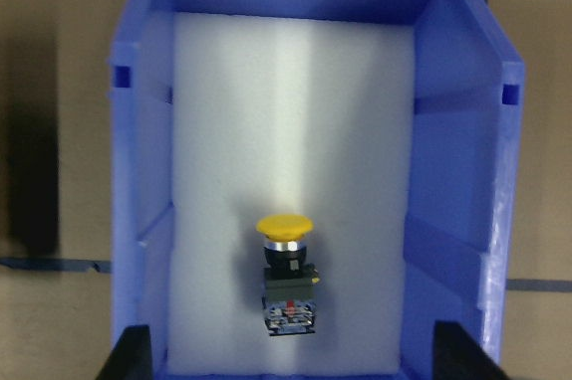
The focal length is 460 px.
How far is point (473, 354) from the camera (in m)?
0.12
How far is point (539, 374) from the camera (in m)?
0.39
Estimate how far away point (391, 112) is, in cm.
33.7
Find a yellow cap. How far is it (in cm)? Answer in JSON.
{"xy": [287, 227], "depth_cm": 32.4}
